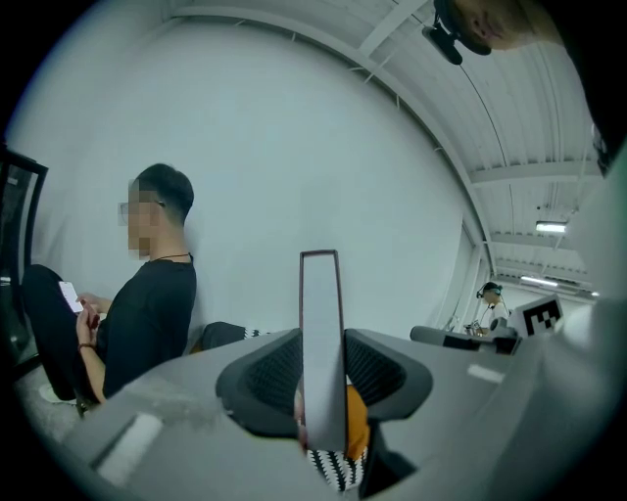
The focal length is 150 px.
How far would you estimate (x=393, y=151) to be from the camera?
3.147ft

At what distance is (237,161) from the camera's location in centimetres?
58.9

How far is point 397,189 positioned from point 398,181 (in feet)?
0.233

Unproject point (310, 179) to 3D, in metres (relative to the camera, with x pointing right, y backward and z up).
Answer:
(-0.027, -0.728, 0.382)

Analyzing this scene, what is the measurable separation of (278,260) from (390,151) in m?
1.148

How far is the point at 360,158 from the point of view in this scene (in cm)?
84.1

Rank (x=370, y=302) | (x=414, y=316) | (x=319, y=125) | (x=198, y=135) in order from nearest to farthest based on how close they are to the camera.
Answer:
1. (x=198, y=135)
2. (x=319, y=125)
3. (x=370, y=302)
4. (x=414, y=316)

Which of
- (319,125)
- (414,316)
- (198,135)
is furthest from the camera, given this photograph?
(414,316)

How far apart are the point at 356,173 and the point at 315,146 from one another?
11.42 inches

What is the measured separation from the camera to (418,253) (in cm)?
112.3

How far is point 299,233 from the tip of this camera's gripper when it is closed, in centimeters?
63.6

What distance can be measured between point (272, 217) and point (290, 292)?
372mm

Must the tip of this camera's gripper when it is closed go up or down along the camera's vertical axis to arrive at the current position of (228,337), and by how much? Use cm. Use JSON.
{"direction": "down", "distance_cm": 33.3}

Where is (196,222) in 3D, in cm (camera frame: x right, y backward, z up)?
(-51.6, -54.0, 13.1)

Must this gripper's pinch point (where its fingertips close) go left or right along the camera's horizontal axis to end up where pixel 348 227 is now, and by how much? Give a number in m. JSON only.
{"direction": "right", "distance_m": 0.180}

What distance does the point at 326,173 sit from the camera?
76.1cm

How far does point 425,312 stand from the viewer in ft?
4.218

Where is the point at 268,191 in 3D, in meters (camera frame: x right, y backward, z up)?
(-0.218, -0.655, 0.290)

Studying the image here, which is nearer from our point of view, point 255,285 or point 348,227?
point 255,285

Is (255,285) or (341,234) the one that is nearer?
(255,285)

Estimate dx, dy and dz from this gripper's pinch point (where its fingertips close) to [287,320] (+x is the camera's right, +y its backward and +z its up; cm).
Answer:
(-15.1, -61.1, -29.8)

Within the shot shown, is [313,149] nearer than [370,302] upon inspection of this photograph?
Yes

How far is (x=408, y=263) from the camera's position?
106.5 cm

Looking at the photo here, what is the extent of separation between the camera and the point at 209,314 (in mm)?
571

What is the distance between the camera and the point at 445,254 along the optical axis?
1.368 metres

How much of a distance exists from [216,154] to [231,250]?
1.546ft

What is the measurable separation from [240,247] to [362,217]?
693mm
